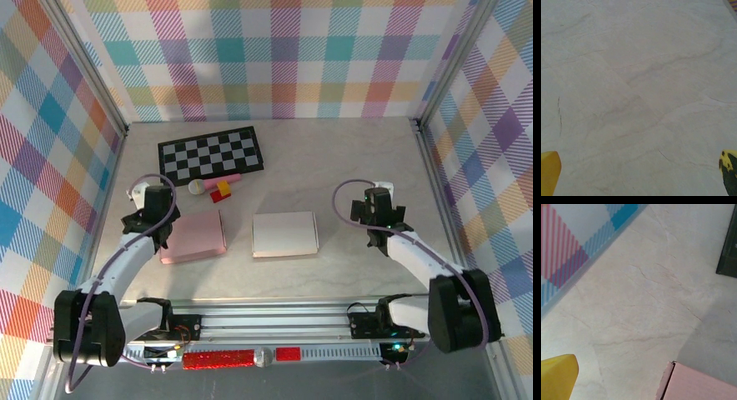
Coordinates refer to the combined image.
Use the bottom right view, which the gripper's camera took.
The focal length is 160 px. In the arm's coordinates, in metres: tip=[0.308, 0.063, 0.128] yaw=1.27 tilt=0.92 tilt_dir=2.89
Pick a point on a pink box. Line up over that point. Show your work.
Pink box: pixel (708, 387)
Spot straight below the gripper: (662, 370)
Offset right in the picture ≈ 0.043 m
Offset up in the picture ≈ -0.015 m
Picture right, in the arm's axes = (cos(yaw), sin(yaw)) = (cos(1.27), sin(1.27)) = (0.296, 0.955)
Picture up, in the arm's axes = (-sin(yaw), cos(yaw)) = (-0.955, 0.296)
Move = offset right * picture right + offset up * picture up = 0.043 * (0.296, 0.955) + (-0.015) * (-0.955, 0.296) = (0.027, 0.037) m
Goal = tip + move = (0.308, 0.063) + (0.027, 0.037) = (0.335, 0.100) m
Length of the move = sqrt(0.027^2 + 0.037^2) = 0.046 m
Lined up already (within 0.02 m)? 0.046 >= 0.02, so no
